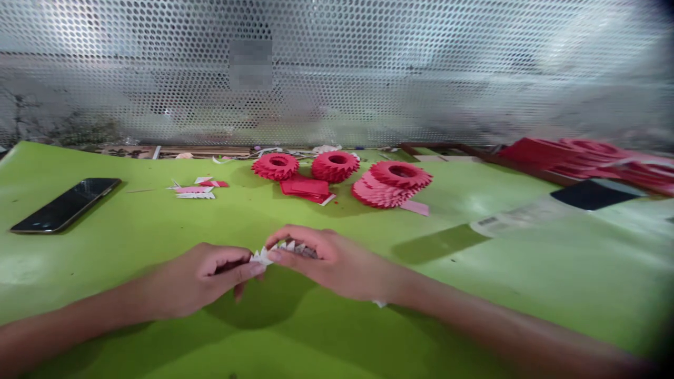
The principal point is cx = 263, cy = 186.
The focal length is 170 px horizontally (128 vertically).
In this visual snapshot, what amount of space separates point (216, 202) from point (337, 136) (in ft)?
2.407

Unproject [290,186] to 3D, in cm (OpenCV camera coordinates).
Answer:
(5.7, -0.1, 36.0)

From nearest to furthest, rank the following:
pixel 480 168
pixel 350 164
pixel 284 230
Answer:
pixel 284 230, pixel 350 164, pixel 480 168

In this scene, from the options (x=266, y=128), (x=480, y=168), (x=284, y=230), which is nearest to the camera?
(x=284, y=230)

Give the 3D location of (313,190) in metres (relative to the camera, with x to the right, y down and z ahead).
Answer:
(0.102, 0.009, 0.351)

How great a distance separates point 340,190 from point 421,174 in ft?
0.460

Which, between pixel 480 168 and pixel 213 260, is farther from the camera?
pixel 480 168

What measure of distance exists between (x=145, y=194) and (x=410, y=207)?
0.539 meters

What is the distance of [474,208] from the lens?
13.29 inches

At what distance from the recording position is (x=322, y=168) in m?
0.372

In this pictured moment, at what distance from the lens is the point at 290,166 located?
36.8cm

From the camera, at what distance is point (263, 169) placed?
0.368 m

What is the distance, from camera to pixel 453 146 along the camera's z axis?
0.581 meters

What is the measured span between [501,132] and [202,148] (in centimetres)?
129.7

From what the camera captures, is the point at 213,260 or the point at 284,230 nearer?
the point at 213,260

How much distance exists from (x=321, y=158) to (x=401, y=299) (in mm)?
318

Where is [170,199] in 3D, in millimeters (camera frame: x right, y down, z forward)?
(-188, 33, 335)

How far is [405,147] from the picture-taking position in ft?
1.783

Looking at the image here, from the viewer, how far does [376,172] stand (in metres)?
0.302

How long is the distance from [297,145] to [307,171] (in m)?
0.201

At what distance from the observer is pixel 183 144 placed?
1.769 feet

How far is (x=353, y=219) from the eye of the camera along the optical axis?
12.17 inches
